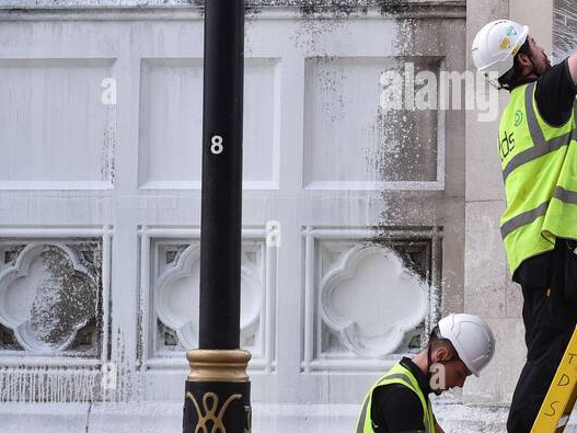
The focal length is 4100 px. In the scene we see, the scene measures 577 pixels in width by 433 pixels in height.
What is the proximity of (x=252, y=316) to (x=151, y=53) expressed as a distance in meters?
1.19

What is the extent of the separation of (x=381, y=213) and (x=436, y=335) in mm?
3407

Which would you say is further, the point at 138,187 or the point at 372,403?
the point at 138,187

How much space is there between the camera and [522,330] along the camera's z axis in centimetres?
1564

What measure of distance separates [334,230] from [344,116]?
0.48 meters

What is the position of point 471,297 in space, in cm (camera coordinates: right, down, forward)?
(71, 32, 1598)

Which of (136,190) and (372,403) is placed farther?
(136,190)

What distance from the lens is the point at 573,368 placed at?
13.3 meters

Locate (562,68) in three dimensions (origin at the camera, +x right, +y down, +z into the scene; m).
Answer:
(0.93, -0.50, 13.85)

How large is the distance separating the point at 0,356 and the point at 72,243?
1.83 ft

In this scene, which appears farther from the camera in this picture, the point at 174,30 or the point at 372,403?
the point at 174,30

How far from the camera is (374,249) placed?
16753 millimetres

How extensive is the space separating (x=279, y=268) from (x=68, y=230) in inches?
36.8

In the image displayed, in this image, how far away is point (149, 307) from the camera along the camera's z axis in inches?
669

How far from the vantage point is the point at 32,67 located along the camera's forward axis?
1731cm

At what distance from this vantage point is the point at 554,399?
13.4 metres

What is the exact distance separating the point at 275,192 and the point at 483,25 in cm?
125

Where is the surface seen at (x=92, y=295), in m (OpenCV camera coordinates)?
(-0.81, 0.33, 17.11)

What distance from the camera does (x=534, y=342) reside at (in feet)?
47.3

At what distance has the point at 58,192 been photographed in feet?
56.1

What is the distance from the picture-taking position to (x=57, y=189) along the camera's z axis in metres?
17.1
